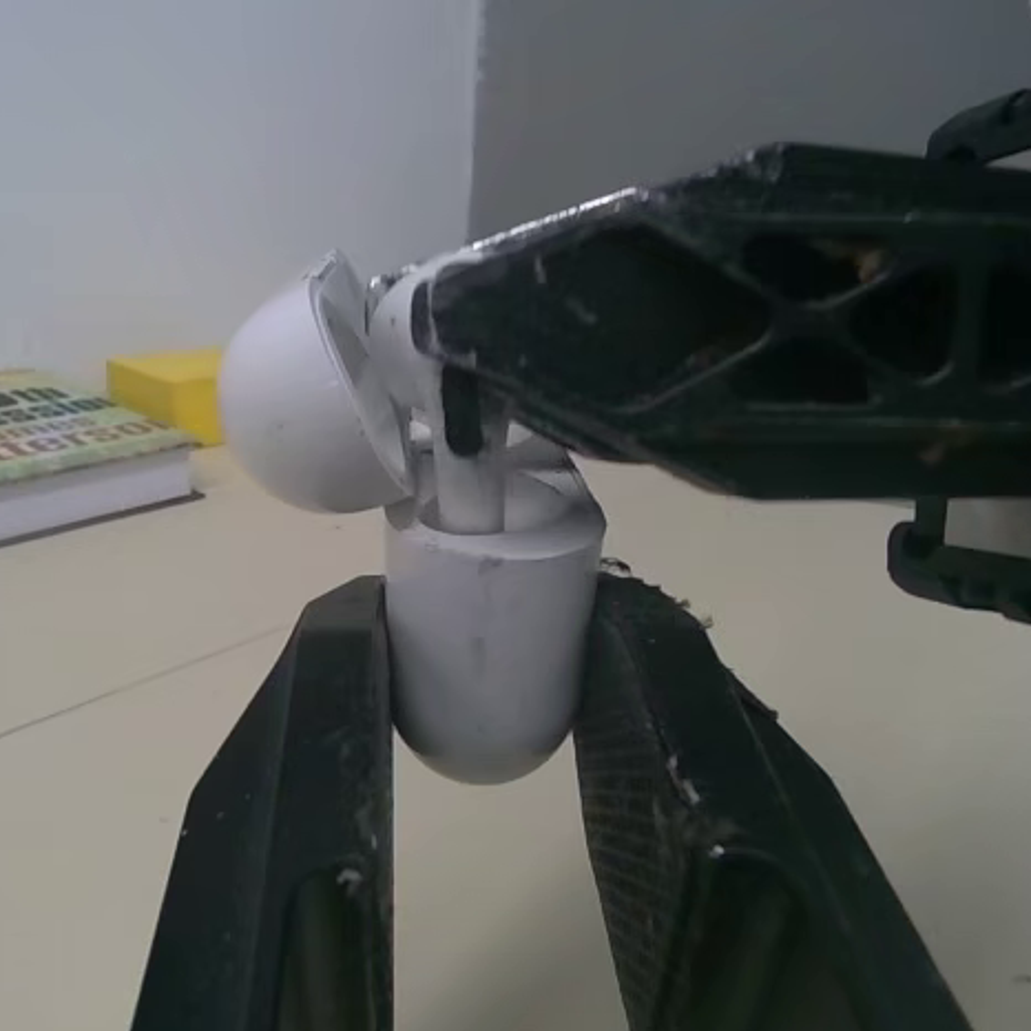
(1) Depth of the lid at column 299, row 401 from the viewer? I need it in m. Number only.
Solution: 0.071
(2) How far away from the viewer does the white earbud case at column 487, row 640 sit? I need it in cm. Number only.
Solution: 7.7
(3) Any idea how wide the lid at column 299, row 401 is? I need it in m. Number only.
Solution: 0.014
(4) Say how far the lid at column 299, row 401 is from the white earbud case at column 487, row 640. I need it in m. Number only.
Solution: 0.026
